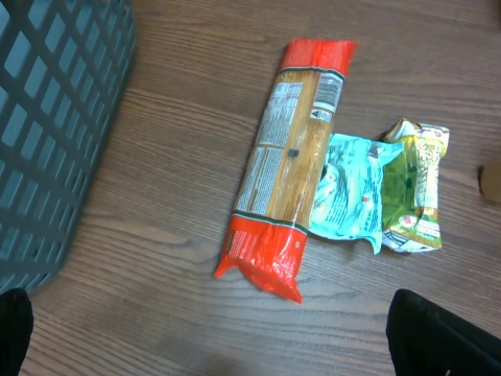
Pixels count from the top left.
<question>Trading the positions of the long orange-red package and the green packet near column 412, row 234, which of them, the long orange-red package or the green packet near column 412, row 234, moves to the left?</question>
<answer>The green packet.</answer>
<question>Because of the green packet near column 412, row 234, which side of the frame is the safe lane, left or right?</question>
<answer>Left.</answer>
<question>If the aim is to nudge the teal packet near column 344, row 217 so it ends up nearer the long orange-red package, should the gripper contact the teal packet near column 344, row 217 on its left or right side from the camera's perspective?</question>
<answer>Right.</answer>
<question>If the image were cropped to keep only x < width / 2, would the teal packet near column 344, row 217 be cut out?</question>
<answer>Yes.</answer>
